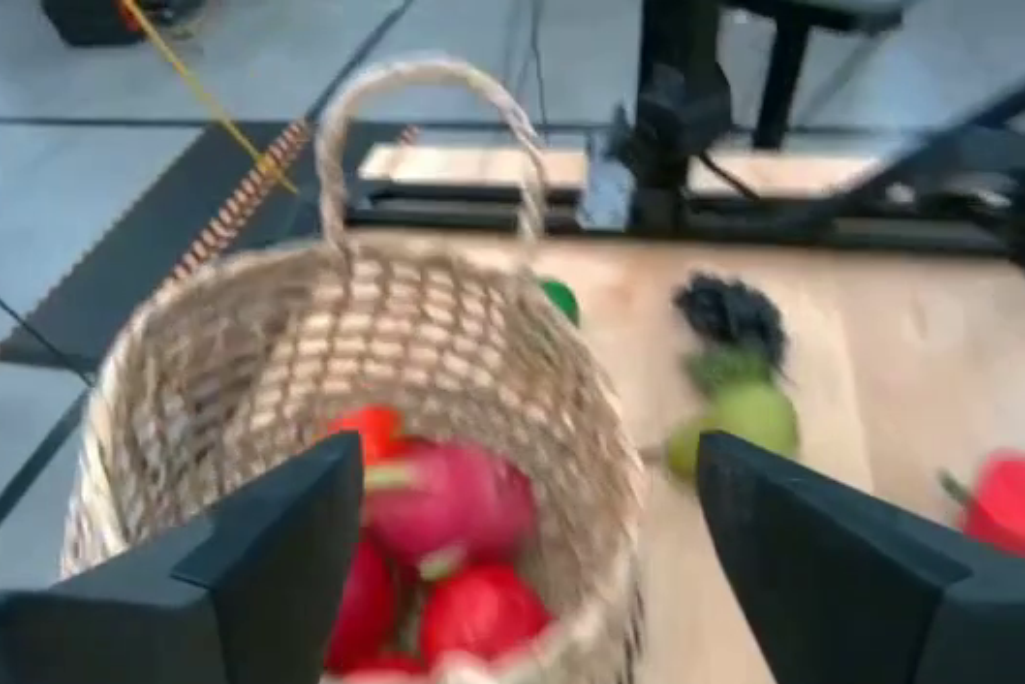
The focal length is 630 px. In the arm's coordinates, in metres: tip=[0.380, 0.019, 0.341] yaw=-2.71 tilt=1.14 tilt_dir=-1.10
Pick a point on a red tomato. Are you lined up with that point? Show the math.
Red tomato: at (487, 617)
Going straight down, the gripper lands: below the picture
Error right in the picture ≈ -0.029 m
Error up in the picture ≈ 0.078 m
Picture right, in the arm's axes = (cos(yaw), sin(yaw)) = (cos(-2.71), sin(-2.71)) = (-0.908, -0.418)
Picture up, in the arm's axes = (-sin(yaw), cos(yaw)) = (0.418, -0.908)
Move = error right × picture right + error up × picture up = -0.029 × (-0.908, -0.418) + 0.078 × (0.418, -0.908) = (0.059, -0.059) m
Target = tip + move = (0.380, 0.019) + (0.059, -0.059) = (0.439, -0.040) m
Distance to move = √(0.059² + (-0.059)²) = 0.083 m
Lined up (within 0.02 m)? 0.083 ≥ 0.02, so no
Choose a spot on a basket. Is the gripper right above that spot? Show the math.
Basket: at (301, 332)
Going straight down, the gripper lands: below the picture
Error right in the picture ≈ -0.155 m
Error up in the picture ≈ 0.271 m
Picture right, in the arm's axes = (cos(yaw), sin(yaw)) = (cos(-2.71), sin(-2.71)) = (-0.908, -0.418)
Picture up, in the arm's axes = (-sin(yaw), cos(yaw)) = (0.418, -0.908)
Move = error right × picture right + error up × picture up = -0.155 × (-0.908, -0.418) + 0.271 × (0.418, -0.908) = (0.254, -0.181) m
Target = tip + move = (0.380, 0.019) + (0.254, -0.181) = (0.634, -0.162) m
Distance to move = √(0.254² + (-0.181)²) = 0.312 m
Lined up (within 0.02 m)? 0.312 ≥ 0.02, so no
